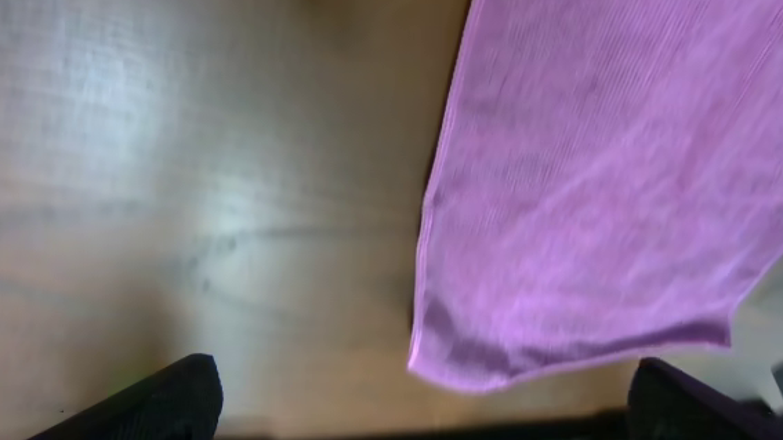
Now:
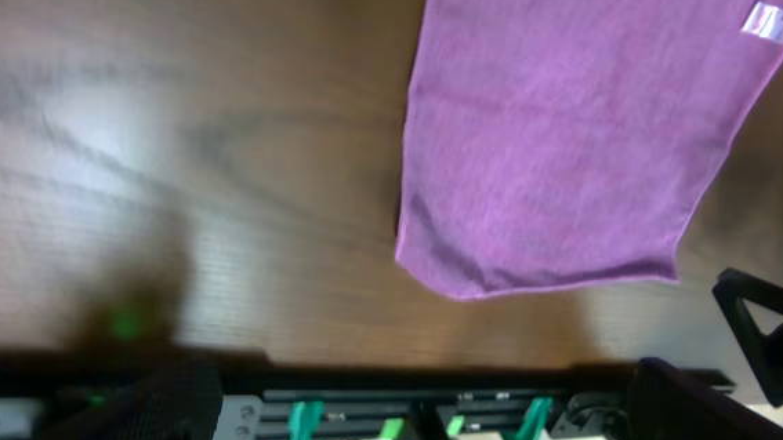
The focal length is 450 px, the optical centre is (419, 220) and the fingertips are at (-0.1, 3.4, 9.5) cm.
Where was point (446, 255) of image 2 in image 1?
[466, 352]
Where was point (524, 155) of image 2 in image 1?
[565, 244]
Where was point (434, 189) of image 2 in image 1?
[455, 287]
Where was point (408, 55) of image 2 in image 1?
[424, 159]
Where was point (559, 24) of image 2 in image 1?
[626, 106]
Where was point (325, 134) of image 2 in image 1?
[322, 247]
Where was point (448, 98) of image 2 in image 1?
[475, 198]
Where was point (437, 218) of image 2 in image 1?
[458, 313]
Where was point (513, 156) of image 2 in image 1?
[551, 246]
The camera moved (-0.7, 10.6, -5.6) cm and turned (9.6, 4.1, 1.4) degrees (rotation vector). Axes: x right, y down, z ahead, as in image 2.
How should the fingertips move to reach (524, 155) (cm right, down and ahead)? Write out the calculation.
Same point in image 1: (565, 244)
Lens distortion: small
Corrected for the turn = (565, 244) rotated by (-9.6, -4.1, -1.4) degrees = (534, 317)
Parallax in y = 317 - 155 = 162 px
Pixels from centre = 317 - 220 = 97 px
Depth = (focal length * move down - pixels from centre * move ahead) / parallax = (450 * 10.6 - 97 * (-5.6)) / 162 = (4770 - (-543.2)) / 162 = 5313.2 / 162 = 32.8 cm
Right of the camera = (x - centre x) * depth / focal length = (524 - 419) * 32.8 / 450 = 7.7 cm
Down from the camera = (y - centre y) * depth / focal length = (155 - 220) * 32.8 / 450 = -4.7 cm
From the fingertips = (right, down, depth) - fingertips = (7.7, -4.7, 32.8) - (-0.1, 3.4, 9.5) = (7.8, -8.1, 23.3) cm
Between the fingers? no
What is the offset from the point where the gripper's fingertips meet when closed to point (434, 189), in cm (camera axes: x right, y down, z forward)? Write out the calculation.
Same point in image 1: (455, 287)
Lens distortion: small
Corrected for the turn = (455, 287) rotated by (-9.6, -4.1, -1.4) degrees = (426, 366)
Parallax in y = 366 - 189 = 177 px
Pixels from centre = 366 - 220 = 146 px
Depth = (focal length * move down - pixels from centre * move ahead) / parallax = (450 * 10.6 - 146 * (-5.6)) / 177 = (4770 - (-817.6)) / 177 = 5587.6 / 177 = 31.6 cm
Right of the camera = (x - centre x) * depth / focal length = (434 - 419) * 31.6 / 450 = 1.1 cm
Down from the camera = (y - centre y) * depth / focal length = (189 - 220) * 31.6 / 450 = -2.2 cm
From the fingertips = (right, down, depth) - fingertips = (1.1, -2.2, 31.6) - (-0.1, 3.4, 9.5) = (1.2, -5.6, 22.1) cm
Between the fingers? no
